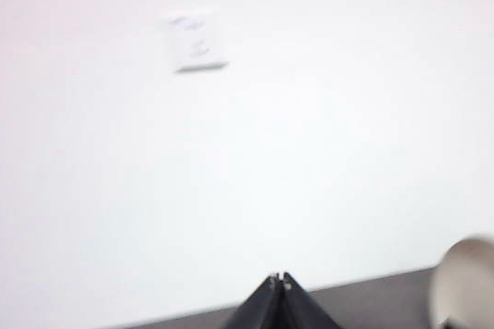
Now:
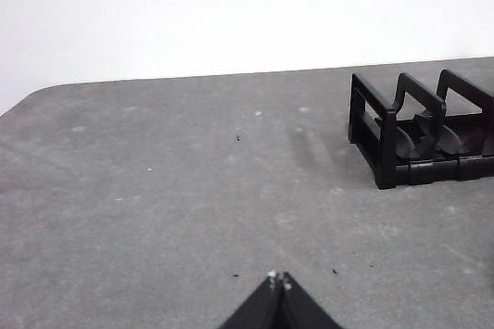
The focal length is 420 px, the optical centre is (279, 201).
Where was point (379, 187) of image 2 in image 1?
out of view
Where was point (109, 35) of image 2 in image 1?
[85, 299]
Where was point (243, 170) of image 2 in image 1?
out of view
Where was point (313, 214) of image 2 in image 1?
out of view
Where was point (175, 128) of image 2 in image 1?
out of view
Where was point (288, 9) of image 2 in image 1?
[242, 256]
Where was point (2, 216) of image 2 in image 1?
out of view
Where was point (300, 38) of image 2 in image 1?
[254, 275]
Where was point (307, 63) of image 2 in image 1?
hidden
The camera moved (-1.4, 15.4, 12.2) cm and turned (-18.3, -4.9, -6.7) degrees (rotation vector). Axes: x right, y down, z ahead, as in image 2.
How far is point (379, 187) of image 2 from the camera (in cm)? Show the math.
Match in image 1: out of view, so can't triangulate
Depth by eye ~ 40.3 cm
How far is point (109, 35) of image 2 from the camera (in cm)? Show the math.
Match in image 1: (85, 299)
Lens distortion: small
With the camera's turn undone = (85, 299) rotated by (18.3, 4.9, 6.7) degrees = (128, 142)
Shift in y = 142 - 35 = 107 px
Pixels from centre = 142 - 201 = -59 px
Depth = (focal length * move down - pixels from centre * move ahead) / shift = (420 * 15.4 - (-59) * 12.2) / 107 = (6468 - (-719.8)) / 107 = 7187.8 / 107 = 67.2 cm
